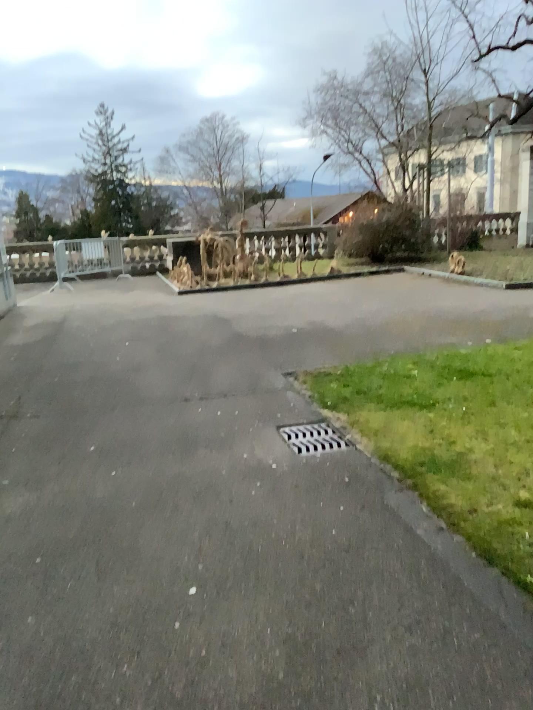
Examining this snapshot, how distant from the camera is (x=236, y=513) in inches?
120

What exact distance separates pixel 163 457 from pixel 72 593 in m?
1.39

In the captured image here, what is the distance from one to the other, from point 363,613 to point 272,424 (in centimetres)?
214

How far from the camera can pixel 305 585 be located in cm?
242

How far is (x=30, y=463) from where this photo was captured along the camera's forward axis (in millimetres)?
3756

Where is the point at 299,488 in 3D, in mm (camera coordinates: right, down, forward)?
(192, 784, 3285)

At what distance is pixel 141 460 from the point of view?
3750mm

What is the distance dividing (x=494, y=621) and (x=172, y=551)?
1.38 metres

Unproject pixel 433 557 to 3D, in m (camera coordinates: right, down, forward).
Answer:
(0.73, 0.91, 2.57)

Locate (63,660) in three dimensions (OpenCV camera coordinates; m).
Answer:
(-0.71, 1.10, 2.08)

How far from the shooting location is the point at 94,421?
4457 millimetres

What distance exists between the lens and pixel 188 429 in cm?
426

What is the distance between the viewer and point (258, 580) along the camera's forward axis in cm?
247

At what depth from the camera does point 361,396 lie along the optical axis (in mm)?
4762

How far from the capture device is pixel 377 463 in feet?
11.7

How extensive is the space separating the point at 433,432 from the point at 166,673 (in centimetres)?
244

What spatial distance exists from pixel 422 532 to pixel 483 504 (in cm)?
39

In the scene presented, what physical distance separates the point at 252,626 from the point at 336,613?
1.06 feet
